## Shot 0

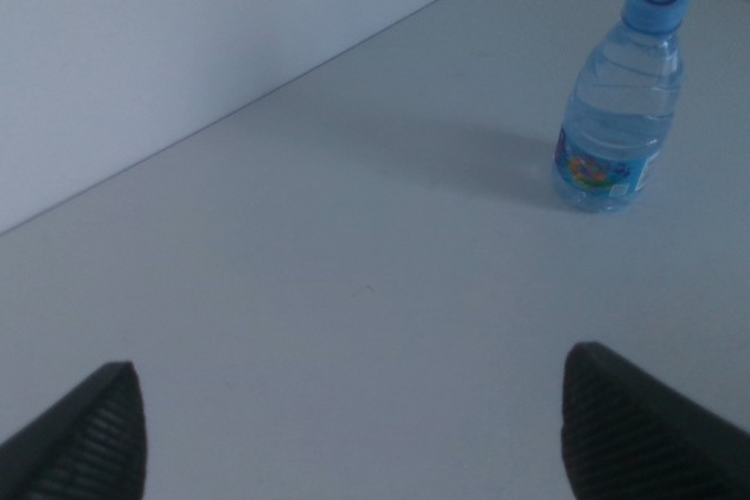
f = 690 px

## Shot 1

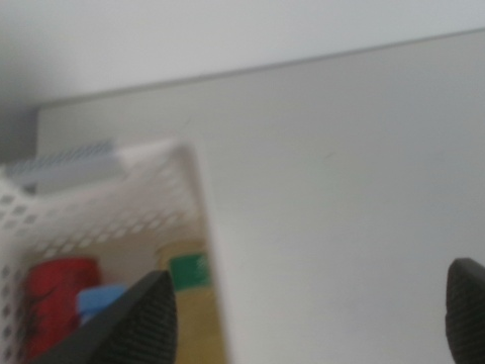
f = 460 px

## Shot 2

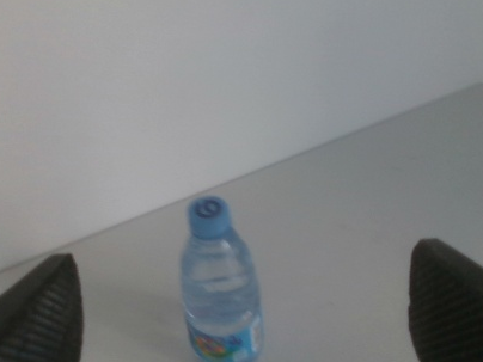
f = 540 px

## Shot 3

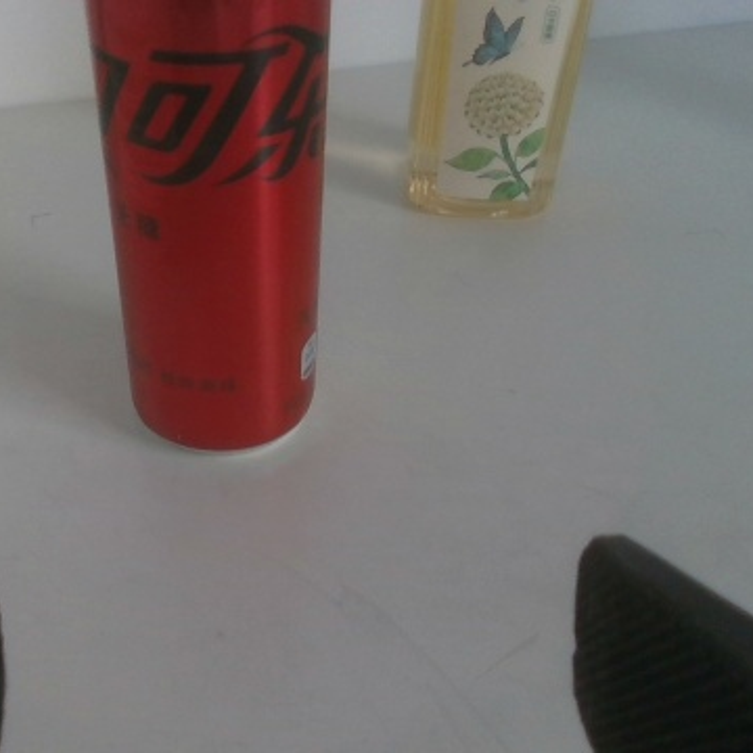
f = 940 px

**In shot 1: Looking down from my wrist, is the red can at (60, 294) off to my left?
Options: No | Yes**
Yes

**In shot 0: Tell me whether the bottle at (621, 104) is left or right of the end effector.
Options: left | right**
right

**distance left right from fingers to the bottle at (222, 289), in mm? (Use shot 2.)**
left: 12 millimeters

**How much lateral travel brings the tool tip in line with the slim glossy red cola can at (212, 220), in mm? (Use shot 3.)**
left: 16 millimeters

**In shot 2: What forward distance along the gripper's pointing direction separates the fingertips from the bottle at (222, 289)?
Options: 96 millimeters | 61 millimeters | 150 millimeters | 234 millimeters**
234 millimeters

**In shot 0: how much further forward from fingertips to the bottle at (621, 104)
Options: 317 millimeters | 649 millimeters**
317 millimeters

